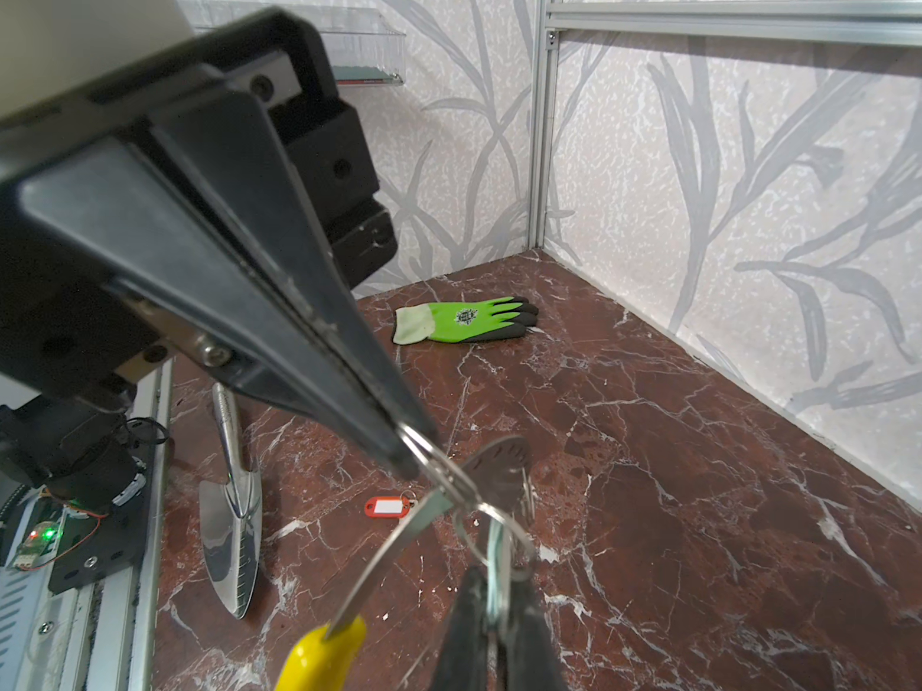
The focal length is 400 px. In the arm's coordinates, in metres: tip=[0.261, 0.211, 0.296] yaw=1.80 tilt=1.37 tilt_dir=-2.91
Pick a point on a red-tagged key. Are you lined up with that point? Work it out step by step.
Red-tagged key: at (381, 505)
Where the gripper would land if lowered vertically: (486, 585)
Gap right in the image: about -0.115 m
Gap up in the image: about 0.206 m
Image right, in the arm's axes = (cos(yaw), sin(yaw)) = (cos(1.80), sin(1.80)) = (-0.227, 0.974)
Image up, in the arm's axes = (-sin(yaw), cos(yaw)) = (-0.974, -0.227)
Move = gap right * image right + gap up * image up = -0.115 * (-0.227, 0.974) + 0.206 * (-0.974, -0.227) = (-0.175, -0.159) m
Target = tip + move = (0.261, 0.211) + (-0.175, -0.159) = (0.086, 0.052) m
Distance to move = sqrt((-0.175)^2 + (-0.159)^2) = 0.236 m
Lined up (within 0.02 m)? 0.236 >= 0.02, so no
